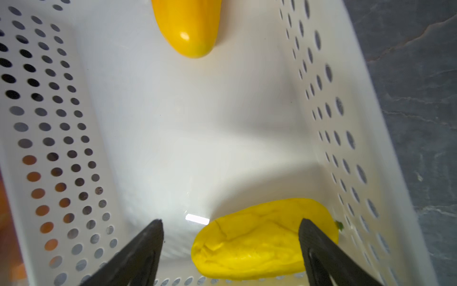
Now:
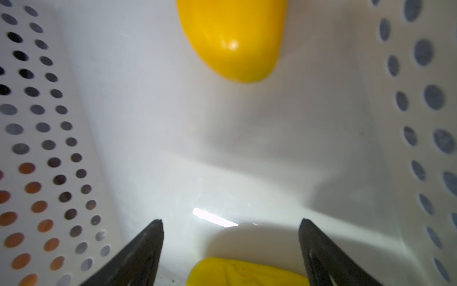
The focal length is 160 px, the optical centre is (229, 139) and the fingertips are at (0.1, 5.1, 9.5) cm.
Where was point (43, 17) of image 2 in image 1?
[64, 32]
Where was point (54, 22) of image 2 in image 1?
[72, 36]
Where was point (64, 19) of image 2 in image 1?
[81, 33]
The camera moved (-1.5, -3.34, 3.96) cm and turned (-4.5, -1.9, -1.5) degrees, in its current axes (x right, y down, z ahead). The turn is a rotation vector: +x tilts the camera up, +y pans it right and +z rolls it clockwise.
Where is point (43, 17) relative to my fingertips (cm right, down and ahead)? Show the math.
Same point in image 1: (64, 32)
Lens distortion: small
Without the rotation = (64, 32) rotated by (4.5, 1.9, 1.5) degrees = (69, 12)
Parallax in x = 69 - 43 = 26 px
Pixels from centre = 69 - 229 = -160 px
Depth = (focal length * move right - pixels from centre * move ahead) / parallax = (160 * (-1.5) - (-160) * 3.96) / 26 = (-240 - (-633.6)) / 26 = 393.6 / 26 = 15.1 cm
Right of the camera ≈ -17.6 cm
Down from the camera ≈ -10.7 cm
Offset = (right, down, depth) - fingertips = (-17.6, -10.7, 15.1) - (0.1, 5.1, 9.5) = (-17.7, -15.8, 5.6) cm
Between the fingers? no
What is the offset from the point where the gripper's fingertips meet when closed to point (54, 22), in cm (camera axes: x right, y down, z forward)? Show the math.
Same point in image 1: (72, 36)
Lens distortion: small
Without the rotation = (72, 36) rotated by (4.5, 1.9, 1.5) degrees = (77, 17)
Parallax in x = 77 - 54 = 23 px
Pixels from centre = 77 - 229 = -152 px
Depth = (focal length * move right - pixels from centre * move ahead) / parallax = (160 * (-1.5) - (-152) * 3.96) / 23 = (-240 - (-601.92)) / 23 = 361.92 / 23 = 15.7 cm
Right of the camera ≈ -17.2 cm
Down from the camera ≈ -10.7 cm
Offset = (right, down, depth) - fingertips = (-17.2, -10.7, 15.7) - (0.1, 5.1, 9.5) = (-17.3, -15.8, 6.2) cm
Between the fingers? no
